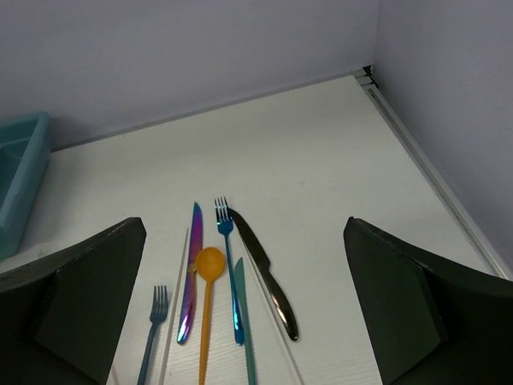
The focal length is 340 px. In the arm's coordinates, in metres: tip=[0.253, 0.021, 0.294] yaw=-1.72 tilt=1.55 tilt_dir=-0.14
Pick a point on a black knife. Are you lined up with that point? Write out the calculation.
Black knife: pixel (283, 307)
Going straight down, the gripper lands at: (293, 365)
Error right in the image ≈ -0.006 m
Error up in the image ≈ 0.064 m
Image right, in the arm's axes = (cos(yaw), sin(yaw)) = (cos(-1.72), sin(-1.72)) = (-0.149, -0.989)
Image up, in the arm's axes = (-sin(yaw), cos(yaw)) = (0.989, -0.149)
Move = error right × image right + error up × image up = -0.006 × (-0.149, -0.989) + 0.064 × (0.989, -0.149) = (0.064, -0.004) m
New position = tip + move = (0.253, 0.021) + (0.064, -0.004) = (0.317, 0.017) m
Distance to move = √(0.064² + (-0.004)²) = 0.064 m
Lined up (within 0.02 m)? 0.064 ≥ 0.02, so no
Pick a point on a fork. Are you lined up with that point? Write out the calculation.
Fork: pixel (224, 220)
Going straight down, the gripper lands at: (293, 365)
Error right in the image ≈ -0.086 m
Error up in the image ≈ 0.199 m
Image right, in the arm's axes = (cos(yaw), sin(yaw)) = (cos(-1.72), sin(-1.72)) = (-0.149, -0.989)
Image up, in the arm's axes = (-sin(yaw), cos(yaw)) = (0.989, -0.149)
Move = error right × image right + error up × image up = -0.086 × (-0.149, -0.989) + 0.199 × (0.989, -0.149) = (0.210, 0.055) m
New position = tip + move = (0.253, 0.021) + (0.210, 0.055) = (0.463, 0.076) m
Distance to move = √(0.210² + 0.055²) = 0.217 m
Lined up (within 0.02 m)? 0.217 ≥ 0.02, so no
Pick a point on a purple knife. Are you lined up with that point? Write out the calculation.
Purple knife: pixel (196, 239)
Going straight down, the gripper lands at: (293, 365)
Error right in the image ≈ -0.128 m
Error up in the image ≈ 0.171 m
Image right, in the arm's axes = (cos(yaw), sin(yaw)) = (cos(-1.72), sin(-1.72)) = (-0.149, -0.989)
Image up, in the arm's axes = (-sin(yaw), cos(yaw)) = (0.989, -0.149)
Move = error right × image right + error up × image up = -0.128 × (-0.149, -0.989) + 0.171 × (0.989, -0.149) = (0.188, 0.101) m
New position = tip + move = (0.253, 0.021) + (0.188, 0.101) = (0.441, 0.122) m
Distance to move = √(0.188² + 0.101²) = 0.213 m
Lined up (within 0.02 m)? 0.213 ≥ 0.02, so no
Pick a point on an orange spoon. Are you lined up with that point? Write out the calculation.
Orange spoon: pixel (209, 261)
Going straight down, the gripper lands at: (293, 365)
Error right in the image ≈ -0.103 m
Error up in the image ≈ 0.130 m
Image right, in the arm's axes = (cos(yaw), sin(yaw)) = (cos(-1.72), sin(-1.72)) = (-0.149, -0.989)
Image up, in the arm's axes = (-sin(yaw), cos(yaw)) = (0.989, -0.149)
Move = error right × image right + error up × image up = -0.103 × (-0.149, -0.989) + 0.130 × (0.989, -0.149) = (0.144, 0.082) m
New position = tip + move = (0.253, 0.021) + (0.144, 0.082) = (0.397, 0.103) m
Distance to move = √(0.144² + 0.082²) = 0.166 m
Lined up (within 0.02 m)? 0.166 ≥ 0.02, so no
